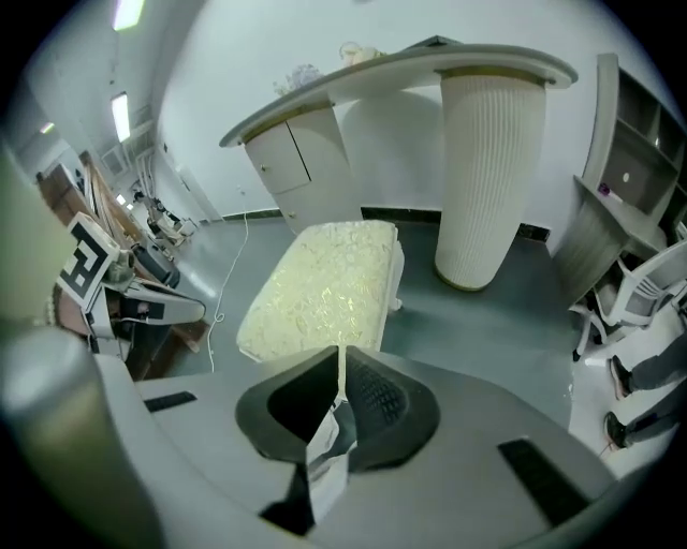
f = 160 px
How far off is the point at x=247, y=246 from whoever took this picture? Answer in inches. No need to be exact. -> about 57 in
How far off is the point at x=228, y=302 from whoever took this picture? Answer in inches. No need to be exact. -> about 40 in
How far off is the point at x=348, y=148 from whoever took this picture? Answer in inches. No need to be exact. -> about 23 in
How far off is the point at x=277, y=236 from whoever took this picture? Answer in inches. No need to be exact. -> about 54 in
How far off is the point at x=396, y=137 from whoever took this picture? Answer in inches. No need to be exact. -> about 19 in
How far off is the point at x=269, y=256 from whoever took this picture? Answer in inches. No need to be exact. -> about 47 in
